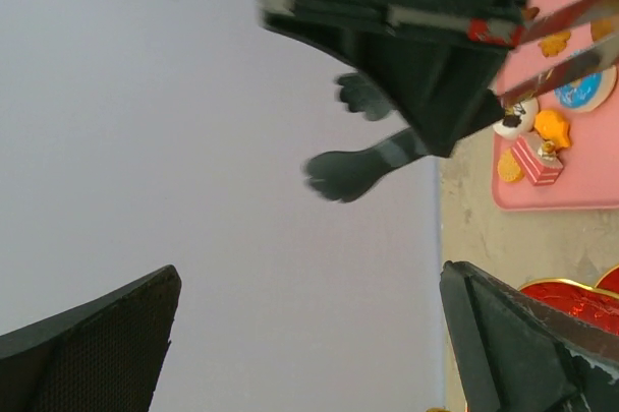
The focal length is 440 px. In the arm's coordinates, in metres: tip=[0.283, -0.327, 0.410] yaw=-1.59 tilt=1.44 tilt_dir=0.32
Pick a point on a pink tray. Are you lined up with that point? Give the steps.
Pink tray: pixel (605, 180)
Going straight down, the gripper lands: right of the picture
Error right in the picture ≈ -0.156 m
Error up in the picture ≈ 0.162 m
Picture right, in the arm's axes = (cos(yaw), sin(yaw)) = (cos(-1.59), sin(-1.59)) = (-0.019, -1.000)
Picture up, in the arm's axes = (-sin(yaw), cos(yaw)) = (1.000, -0.019)
Move = error right × picture right + error up × picture up = -0.156 × (-0.019, -1.000) + 0.162 × (1.000, -0.019) = (0.165, 0.153) m
New position = tip + move = (0.283, -0.327) + (0.165, 0.153) = (0.448, -0.174) m
Length of the move = √(0.165² + 0.153²) = 0.225 m
Lined up (within 0.02 m)? 0.225 ≥ 0.02, so no
